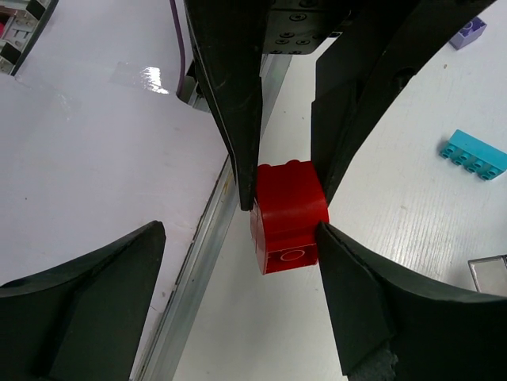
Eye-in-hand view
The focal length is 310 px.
Q: To crop away whatever lies beyond the lilac lego at x=470, y=32, on the side opposite the small red lego at x=291, y=206, which edge of the image would you trim, right or left?
A: right
Q: Sliding a ruler held flat across the picture from its top edge downward, which of the lilac lego at x=470, y=32 or the small red lego at x=291, y=206 does the ruler reach first?
A: the lilac lego
Q: In 'from the camera, the small red lego at x=291, y=206 is on the ___ of the lilac lego at x=470, y=32', which option is correct, left or right?
A: left
Q: By the rule that equal-sized things look smaller with distance, which of two equal-sized objects at these positions would seem largest, the lilac lego at x=470, y=32 or the small red lego at x=291, y=206?
A: the small red lego
